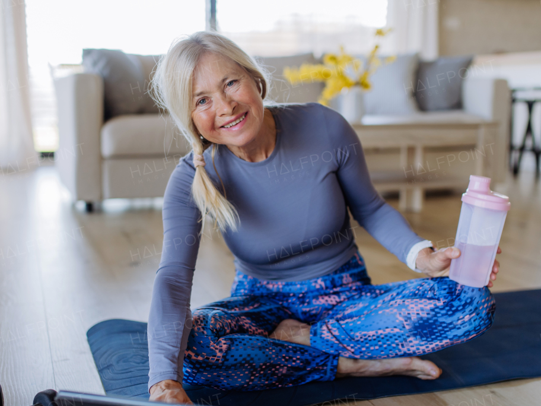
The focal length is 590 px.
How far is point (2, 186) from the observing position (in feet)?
12.5

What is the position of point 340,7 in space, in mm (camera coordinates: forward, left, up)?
(5420, -634, 1780)

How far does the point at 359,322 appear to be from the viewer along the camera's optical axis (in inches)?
44.7

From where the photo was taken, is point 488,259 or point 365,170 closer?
point 488,259

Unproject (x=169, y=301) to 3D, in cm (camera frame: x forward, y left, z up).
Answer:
(98, 17, -17)

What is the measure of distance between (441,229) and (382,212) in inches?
58.1

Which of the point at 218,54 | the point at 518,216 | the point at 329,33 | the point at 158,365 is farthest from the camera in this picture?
the point at 329,33

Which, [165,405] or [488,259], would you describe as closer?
[165,405]

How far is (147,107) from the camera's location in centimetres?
322

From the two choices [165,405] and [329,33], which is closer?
[165,405]

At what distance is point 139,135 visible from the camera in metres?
2.98

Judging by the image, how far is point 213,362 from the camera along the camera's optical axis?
1058mm

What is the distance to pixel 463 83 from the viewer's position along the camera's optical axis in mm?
3760

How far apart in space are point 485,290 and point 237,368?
1.52 ft

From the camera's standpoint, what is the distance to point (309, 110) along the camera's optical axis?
4.15 feet

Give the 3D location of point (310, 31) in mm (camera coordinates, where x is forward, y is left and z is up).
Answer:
(5353, -360, 1541)

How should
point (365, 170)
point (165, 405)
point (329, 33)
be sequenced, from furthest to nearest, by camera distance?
point (329, 33), point (365, 170), point (165, 405)

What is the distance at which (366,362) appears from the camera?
119 cm

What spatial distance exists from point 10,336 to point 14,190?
8.08 ft

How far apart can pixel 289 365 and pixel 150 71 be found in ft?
8.24

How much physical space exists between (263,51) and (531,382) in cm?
447

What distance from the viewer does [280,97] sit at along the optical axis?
139 inches

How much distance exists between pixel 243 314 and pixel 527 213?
2.24 meters
